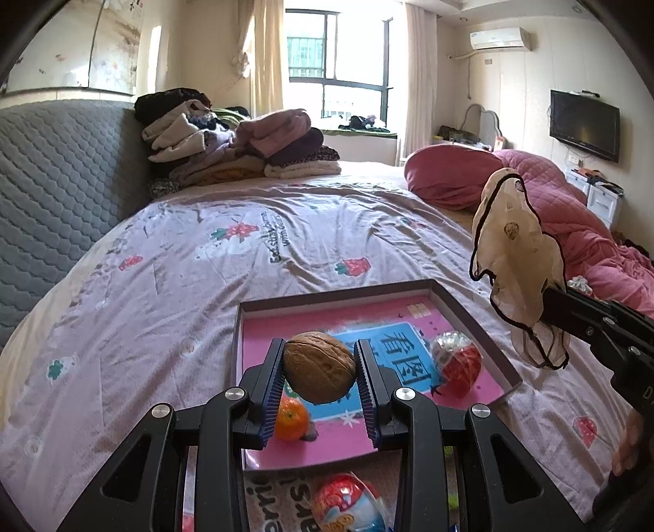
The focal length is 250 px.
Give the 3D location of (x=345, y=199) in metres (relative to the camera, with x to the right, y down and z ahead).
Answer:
(0.071, -0.258, 0.769)

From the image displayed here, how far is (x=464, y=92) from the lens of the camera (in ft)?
7.175

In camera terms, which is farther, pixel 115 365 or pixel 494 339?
pixel 494 339

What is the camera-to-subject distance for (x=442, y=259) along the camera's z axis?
49.0 centimetres

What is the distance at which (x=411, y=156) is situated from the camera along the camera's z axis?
0.846 meters

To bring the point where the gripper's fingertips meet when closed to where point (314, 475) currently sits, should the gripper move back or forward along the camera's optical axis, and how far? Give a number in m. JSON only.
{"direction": "forward", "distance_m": 0.041}

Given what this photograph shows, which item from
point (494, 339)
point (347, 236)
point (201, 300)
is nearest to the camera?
point (494, 339)

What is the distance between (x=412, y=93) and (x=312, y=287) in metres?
3.007

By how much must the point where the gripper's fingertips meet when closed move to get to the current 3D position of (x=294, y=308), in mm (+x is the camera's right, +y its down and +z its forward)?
(-40, 4, 222)

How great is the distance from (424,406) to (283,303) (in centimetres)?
29.0

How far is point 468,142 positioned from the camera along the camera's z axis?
239.3 centimetres

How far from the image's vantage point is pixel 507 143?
6.205 feet

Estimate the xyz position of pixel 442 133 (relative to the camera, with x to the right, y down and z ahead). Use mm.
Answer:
(1518, -1873, 2558)

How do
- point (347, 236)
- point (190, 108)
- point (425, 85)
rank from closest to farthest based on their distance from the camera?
point (347, 236) → point (190, 108) → point (425, 85)

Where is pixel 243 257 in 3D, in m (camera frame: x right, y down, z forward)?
(-0.156, -0.046, 0.477)

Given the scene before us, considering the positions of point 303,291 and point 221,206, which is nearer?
point 303,291

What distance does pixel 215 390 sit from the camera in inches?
9.57

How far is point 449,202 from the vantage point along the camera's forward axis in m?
0.777

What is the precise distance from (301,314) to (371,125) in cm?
310.3

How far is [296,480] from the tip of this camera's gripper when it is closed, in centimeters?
14.5

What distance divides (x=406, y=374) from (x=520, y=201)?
226mm

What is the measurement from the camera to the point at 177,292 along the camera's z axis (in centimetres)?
37.7

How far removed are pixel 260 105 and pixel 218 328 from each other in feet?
8.173

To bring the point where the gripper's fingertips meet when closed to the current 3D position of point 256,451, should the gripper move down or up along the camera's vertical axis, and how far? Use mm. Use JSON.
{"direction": "down", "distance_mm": 121}

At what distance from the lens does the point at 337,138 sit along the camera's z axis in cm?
253.4

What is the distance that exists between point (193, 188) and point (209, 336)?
981 mm

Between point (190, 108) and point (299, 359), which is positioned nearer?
point (299, 359)
